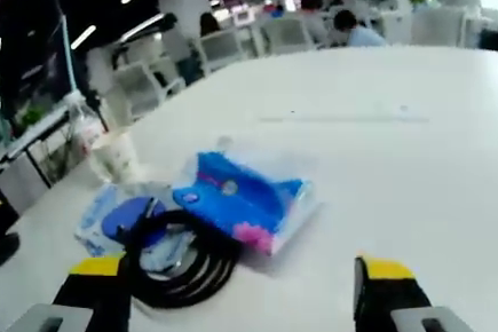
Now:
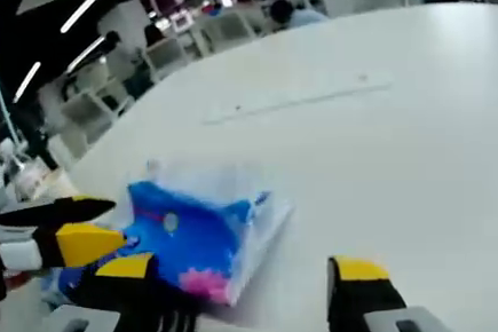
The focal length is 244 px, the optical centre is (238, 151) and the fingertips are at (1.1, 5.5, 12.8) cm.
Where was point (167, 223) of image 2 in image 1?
[226, 188]
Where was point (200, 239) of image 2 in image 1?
[253, 204]
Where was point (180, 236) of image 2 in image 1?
[236, 199]
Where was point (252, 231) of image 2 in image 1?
[298, 204]
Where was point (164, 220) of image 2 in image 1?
[224, 185]
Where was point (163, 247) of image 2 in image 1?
[219, 205]
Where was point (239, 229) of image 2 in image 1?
[288, 201]
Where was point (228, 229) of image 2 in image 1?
[277, 200]
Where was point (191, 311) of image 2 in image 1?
[233, 258]
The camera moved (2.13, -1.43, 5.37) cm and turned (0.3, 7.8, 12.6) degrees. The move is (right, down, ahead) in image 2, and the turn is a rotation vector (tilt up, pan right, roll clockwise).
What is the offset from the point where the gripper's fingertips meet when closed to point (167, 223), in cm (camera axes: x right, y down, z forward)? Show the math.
Match in image 1: (226, 188)
Lens distortion: too large to triangulate
Estimated depth: about 18.9 cm
Right of the camera: about -5.9 cm
Down from the camera: about 5.9 cm
Offset = (right, down, depth) - fingertips = (-5.9, 5.9, 18.9) - (1.1, 5.5, 12.8) = (-7.0, 0.4, 6.1) cm
Between the fingers? no
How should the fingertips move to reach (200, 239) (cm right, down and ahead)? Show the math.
Match in image 1: (253, 204)
Lens distortion: too large to triangulate
Estimated depth: about 16.0 cm
Right of the camera: about -2.6 cm
Down from the camera: about 6.1 cm
Offset = (right, down, depth) - fingertips = (-2.6, 6.1, 16.0) - (1.1, 5.5, 12.8) = (-3.7, 0.6, 3.2) cm
Between the fingers? no
